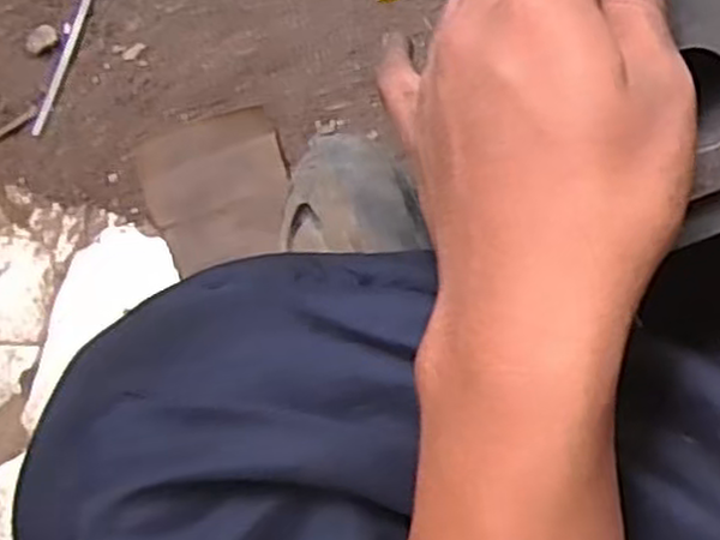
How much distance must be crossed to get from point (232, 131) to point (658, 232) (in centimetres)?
30.4

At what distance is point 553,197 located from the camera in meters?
0.229

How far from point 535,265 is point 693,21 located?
129mm

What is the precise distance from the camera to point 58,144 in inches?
19.50

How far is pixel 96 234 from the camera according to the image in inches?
19.47

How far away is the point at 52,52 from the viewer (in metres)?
0.496

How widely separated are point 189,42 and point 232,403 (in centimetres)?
27.8

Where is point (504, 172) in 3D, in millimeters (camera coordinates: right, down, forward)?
(39, -26, 235)

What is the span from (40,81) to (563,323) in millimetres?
370

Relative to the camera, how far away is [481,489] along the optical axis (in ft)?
0.753

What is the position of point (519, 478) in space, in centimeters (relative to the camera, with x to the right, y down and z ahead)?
(4.0, 5.2, 22.4)

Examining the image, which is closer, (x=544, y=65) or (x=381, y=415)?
(x=544, y=65)

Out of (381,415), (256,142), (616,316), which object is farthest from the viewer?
(256,142)

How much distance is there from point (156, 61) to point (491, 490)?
0.347m

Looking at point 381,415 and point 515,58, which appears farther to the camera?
point 381,415

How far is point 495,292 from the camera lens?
0.233 meters

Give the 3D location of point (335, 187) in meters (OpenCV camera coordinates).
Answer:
(-0.010, -0.036, 0.386)

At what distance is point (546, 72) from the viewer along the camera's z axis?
0.235 meters

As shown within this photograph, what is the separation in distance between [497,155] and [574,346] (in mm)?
55

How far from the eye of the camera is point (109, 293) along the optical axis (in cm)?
48.8

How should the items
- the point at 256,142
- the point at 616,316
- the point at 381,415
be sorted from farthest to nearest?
the point at 256,142
the point at 381,415
the point at 616,316

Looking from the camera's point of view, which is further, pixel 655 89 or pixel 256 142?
pixel 256 142

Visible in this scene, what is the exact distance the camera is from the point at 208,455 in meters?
0.259
